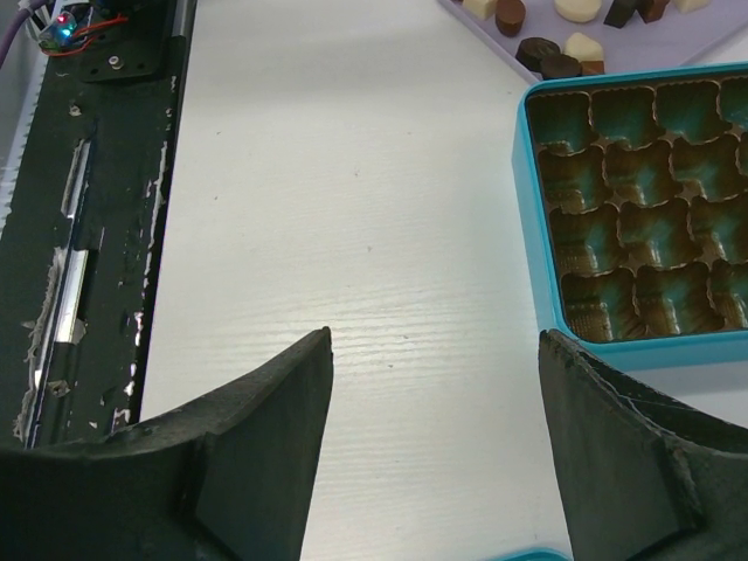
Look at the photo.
- Give me the range from the camera to the chocolate at 535,47. (in cm)
- The chocolate at 535,47 sits about 39.8 centimeters away.
- Give me the range from the camera to the teal box at 708,260. (in cm)
- The teal box at 708,260 sits about 28.6 centimeters away.
- Give me the range from the camera to the lilac tray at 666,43. (in cm)
- The lilac tray sits about 41.0 centimeters away.
